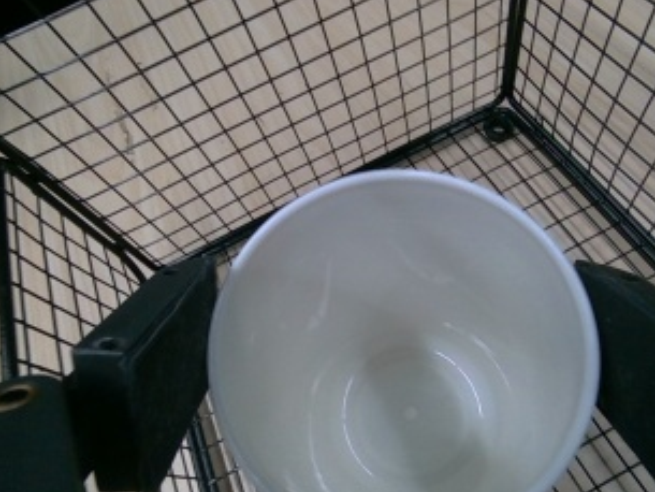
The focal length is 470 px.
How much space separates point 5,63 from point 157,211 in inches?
9.12

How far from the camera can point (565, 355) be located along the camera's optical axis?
0.081m

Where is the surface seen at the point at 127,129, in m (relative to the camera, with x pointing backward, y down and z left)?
(-0.306, -0.075, 0.128)

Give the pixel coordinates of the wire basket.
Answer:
(213,121)

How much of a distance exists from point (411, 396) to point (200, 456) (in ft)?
0.351

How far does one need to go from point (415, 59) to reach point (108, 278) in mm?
214

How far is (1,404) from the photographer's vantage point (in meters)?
0.059

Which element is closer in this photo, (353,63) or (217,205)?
(217,205)

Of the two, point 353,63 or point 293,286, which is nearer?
point 293,286

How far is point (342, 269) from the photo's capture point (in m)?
0.104

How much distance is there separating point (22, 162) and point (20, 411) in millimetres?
136

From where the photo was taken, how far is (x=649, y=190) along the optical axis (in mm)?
201

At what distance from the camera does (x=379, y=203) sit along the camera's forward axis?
0.093 m

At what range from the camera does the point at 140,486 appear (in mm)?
69

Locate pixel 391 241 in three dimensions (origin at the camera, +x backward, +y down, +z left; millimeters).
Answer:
(-100, -1, -14)

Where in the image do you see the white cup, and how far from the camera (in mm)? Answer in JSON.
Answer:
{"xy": [404, 346], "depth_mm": 124}

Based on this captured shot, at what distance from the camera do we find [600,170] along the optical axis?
0.676 feet

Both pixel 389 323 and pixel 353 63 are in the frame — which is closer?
pixel 389 323

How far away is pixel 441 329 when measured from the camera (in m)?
0.116
